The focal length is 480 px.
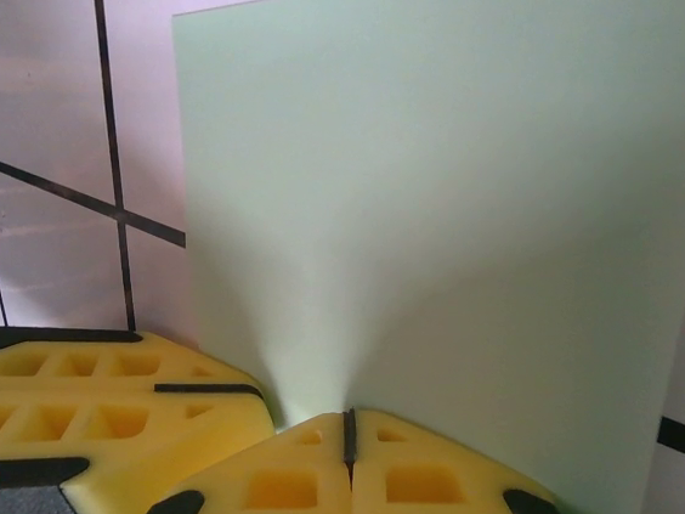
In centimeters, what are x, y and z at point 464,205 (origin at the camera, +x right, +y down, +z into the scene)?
(1.8, -0.7, 7.0)

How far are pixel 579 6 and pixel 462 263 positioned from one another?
36mm

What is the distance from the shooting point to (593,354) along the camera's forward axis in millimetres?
65

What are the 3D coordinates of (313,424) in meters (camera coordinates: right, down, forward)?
(-0.005, 0.029, 0.083)

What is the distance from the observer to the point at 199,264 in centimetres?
11.1

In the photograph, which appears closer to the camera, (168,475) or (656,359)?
(656,359)

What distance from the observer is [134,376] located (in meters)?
0.103

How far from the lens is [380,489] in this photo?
64 mm

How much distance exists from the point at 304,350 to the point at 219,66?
2.29 inches

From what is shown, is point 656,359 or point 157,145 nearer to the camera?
point 656,359

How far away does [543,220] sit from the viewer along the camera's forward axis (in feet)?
0.210

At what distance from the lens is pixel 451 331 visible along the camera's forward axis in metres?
0.077

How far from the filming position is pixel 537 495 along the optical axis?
0.061m

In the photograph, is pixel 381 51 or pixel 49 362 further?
pixel 49 362

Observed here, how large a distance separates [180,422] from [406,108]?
0.230 feet

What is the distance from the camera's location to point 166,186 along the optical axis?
111mm

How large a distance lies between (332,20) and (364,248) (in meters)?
0.037

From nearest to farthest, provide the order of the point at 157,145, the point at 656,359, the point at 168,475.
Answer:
the point at 656,359 < the point at 168,475 < the point at 157,145

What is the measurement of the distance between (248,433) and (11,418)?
44mm

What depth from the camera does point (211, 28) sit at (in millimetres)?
90

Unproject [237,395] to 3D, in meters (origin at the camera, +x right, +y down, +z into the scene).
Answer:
(-0.023, 0.030, 0.102)

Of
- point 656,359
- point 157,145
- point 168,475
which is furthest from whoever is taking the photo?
point 157,145

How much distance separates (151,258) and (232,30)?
2.44 inches
